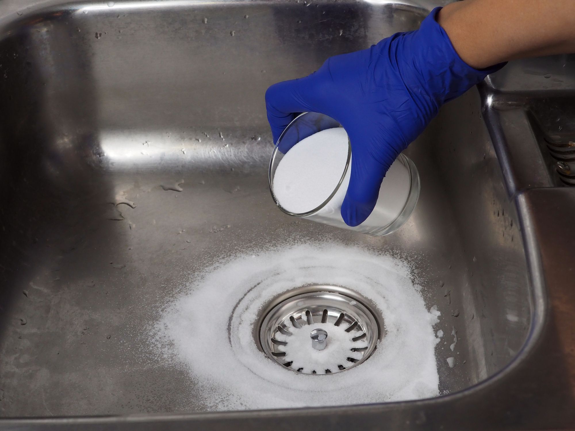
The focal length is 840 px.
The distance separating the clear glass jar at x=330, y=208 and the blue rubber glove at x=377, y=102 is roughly 75 mm.
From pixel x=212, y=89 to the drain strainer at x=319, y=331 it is 213 mm.
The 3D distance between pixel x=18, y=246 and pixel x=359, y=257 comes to 244 mm.
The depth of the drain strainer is 566 mm.
